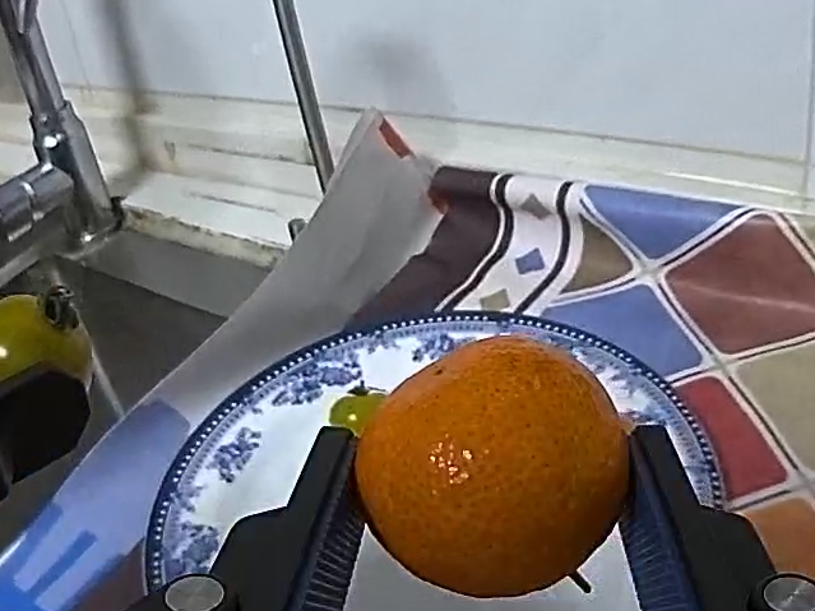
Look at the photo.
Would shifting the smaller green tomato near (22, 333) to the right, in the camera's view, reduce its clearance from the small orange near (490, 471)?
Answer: yes
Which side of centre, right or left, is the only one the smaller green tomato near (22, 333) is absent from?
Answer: right
